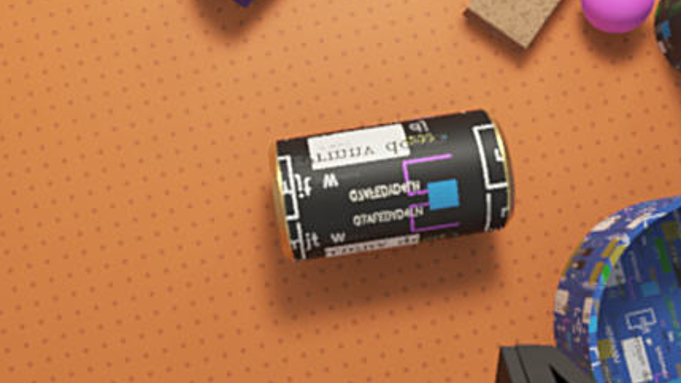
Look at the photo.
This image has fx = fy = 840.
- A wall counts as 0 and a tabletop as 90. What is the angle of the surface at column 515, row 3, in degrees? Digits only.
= 90
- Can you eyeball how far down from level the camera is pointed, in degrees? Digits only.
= 87
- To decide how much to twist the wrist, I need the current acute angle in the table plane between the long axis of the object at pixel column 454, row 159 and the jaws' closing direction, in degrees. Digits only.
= 9
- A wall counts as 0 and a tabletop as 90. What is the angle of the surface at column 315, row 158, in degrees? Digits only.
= 56
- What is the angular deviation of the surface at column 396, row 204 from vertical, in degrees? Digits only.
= 69
